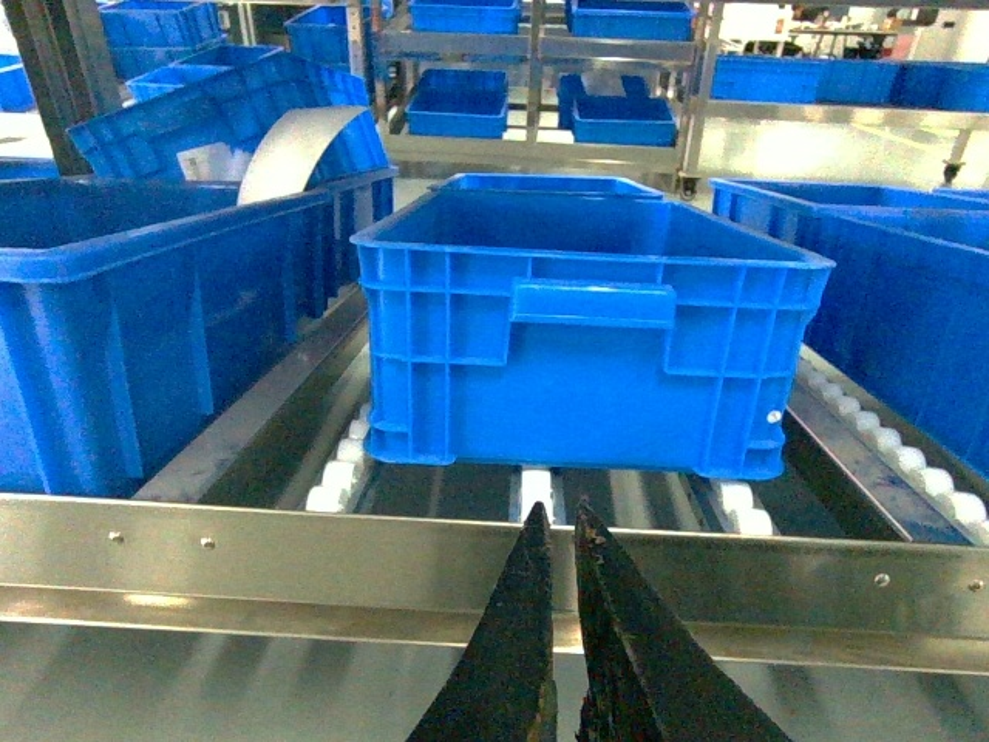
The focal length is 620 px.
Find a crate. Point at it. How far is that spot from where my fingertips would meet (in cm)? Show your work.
Where the fingertips would meet: at (561, 523), depth ≈ 10.0 cm
Crate: at (553, 328), depth ≈ 40.7 cm
Forward = object depth − fingertip depth = 40.7 − 10.0 = 30.7 cm
Right of the fingertips ≈ 2.2 cm
Down from the fingertips ≈ -5.9 cm
Straight-line distance = √(forward² + right² + down²) = √(30.7² + 2.2² + (-5.9)²) = 31.3 cm
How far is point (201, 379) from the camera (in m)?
0.48
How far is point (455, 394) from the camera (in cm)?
43.1
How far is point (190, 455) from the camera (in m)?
0.42
